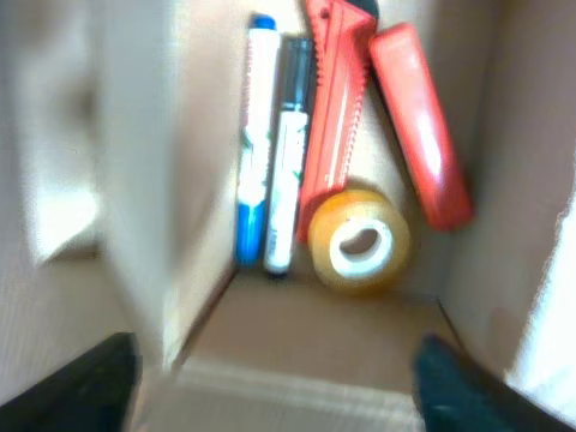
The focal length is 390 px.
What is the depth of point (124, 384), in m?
0.092
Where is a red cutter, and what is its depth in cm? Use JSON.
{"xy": [343, 22], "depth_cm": 19.9}
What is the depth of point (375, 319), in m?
0.215
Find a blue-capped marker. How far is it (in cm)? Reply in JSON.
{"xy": [263, 35], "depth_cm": 20.5}
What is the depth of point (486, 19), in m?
0.199
